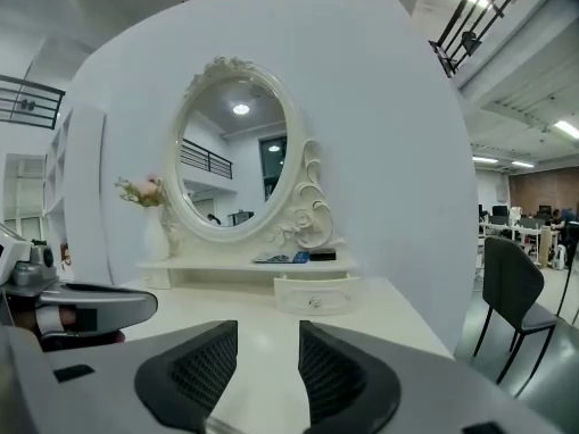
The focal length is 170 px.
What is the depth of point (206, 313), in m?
0.369
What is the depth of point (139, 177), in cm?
70.9
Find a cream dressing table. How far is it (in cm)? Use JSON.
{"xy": [386, 308], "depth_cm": 30.1}
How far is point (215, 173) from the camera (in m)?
0.596
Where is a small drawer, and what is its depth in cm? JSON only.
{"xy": [314, 297], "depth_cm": 31.5}
